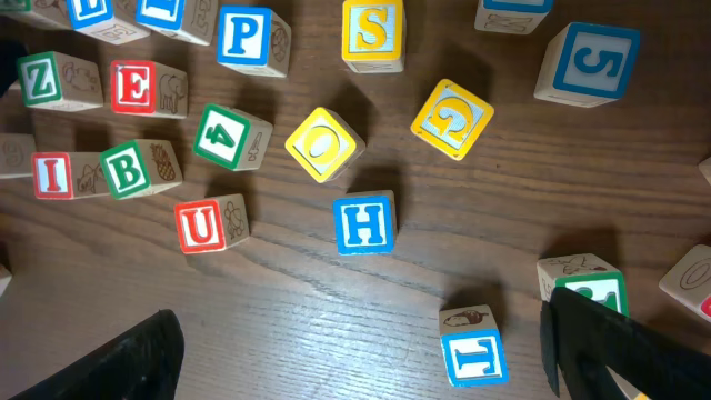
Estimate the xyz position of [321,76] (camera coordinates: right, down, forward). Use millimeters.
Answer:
(-18, -73, 216)

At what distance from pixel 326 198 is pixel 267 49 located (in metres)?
0.091

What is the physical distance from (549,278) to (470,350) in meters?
0.055

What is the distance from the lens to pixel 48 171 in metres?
0.228

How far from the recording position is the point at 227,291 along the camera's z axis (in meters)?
0.247

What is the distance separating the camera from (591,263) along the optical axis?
0.183m

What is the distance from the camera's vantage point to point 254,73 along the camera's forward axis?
0.216m

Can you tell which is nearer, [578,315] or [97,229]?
[578,315]

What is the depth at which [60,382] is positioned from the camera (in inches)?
2.47

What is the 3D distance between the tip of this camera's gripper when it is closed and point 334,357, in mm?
158

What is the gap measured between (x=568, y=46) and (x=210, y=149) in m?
0.187

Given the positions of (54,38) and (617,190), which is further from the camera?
(54,38)

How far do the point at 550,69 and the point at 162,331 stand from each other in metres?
0.192

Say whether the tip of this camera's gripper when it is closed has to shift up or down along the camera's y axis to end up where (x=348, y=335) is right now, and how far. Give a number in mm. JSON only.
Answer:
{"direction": "down", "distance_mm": 53}

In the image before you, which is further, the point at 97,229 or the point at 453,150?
the point at 97,229

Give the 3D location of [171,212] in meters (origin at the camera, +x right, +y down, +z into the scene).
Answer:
(-0.125, 0.010, 0.248)

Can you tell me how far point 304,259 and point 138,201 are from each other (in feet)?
0.418

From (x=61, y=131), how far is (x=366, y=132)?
224mm

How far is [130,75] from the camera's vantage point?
20.8 cm

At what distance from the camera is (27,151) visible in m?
0.259

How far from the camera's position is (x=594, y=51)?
0.523 ft

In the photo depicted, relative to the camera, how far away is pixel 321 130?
7.45 inches

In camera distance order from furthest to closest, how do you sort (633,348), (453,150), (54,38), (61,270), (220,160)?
(61,270) > (54,38) > (220,160) > (453,150) > (633,348)

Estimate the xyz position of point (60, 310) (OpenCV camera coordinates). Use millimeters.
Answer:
(-228, 88, 279)

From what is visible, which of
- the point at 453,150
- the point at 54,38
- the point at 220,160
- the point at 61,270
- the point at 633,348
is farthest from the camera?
the point at 61,270

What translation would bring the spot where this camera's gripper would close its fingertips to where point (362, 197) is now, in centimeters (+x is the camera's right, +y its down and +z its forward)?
(0.6, -3.5, 9.5)

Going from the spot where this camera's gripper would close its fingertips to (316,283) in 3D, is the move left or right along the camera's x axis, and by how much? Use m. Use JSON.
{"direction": "left", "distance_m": 0.023}
